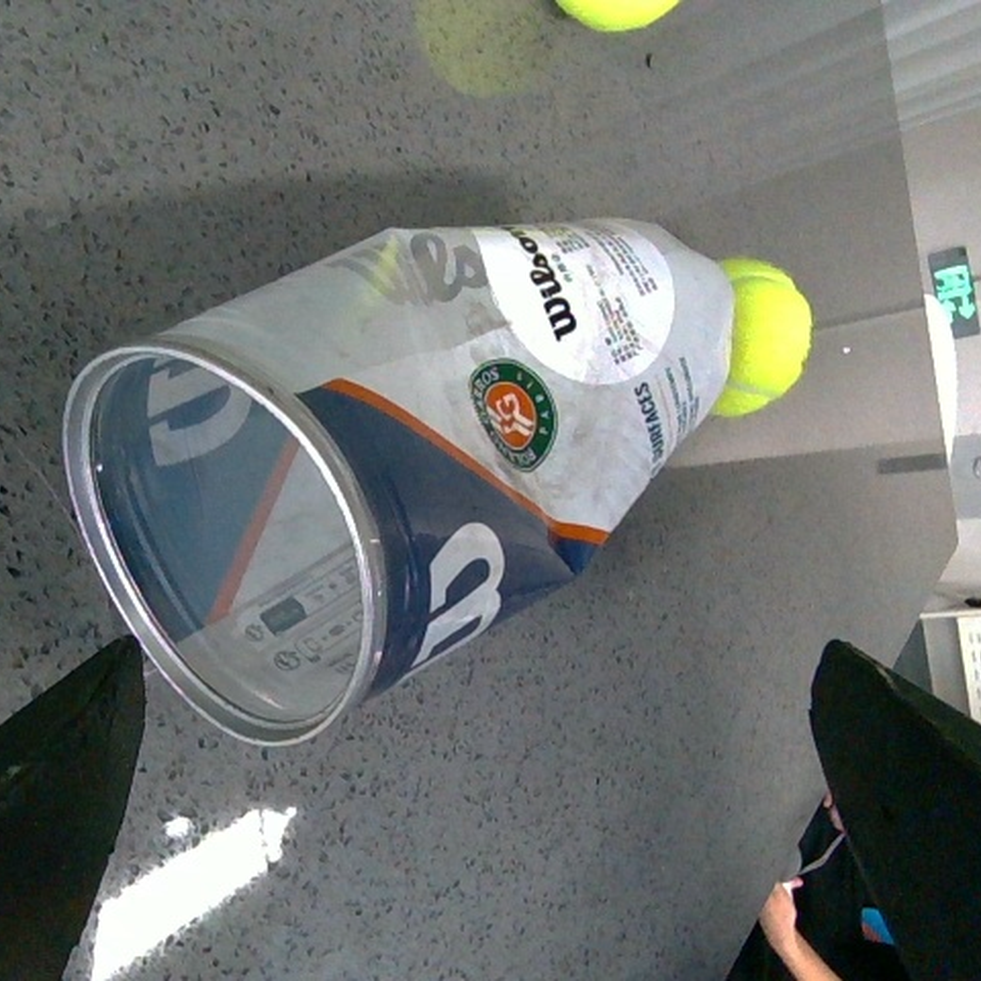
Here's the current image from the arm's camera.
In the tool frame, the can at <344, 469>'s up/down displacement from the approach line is 1 cm up.
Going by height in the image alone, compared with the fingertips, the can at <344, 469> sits higher.
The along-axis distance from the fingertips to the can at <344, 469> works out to 3 cm.
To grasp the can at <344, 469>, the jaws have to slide left.
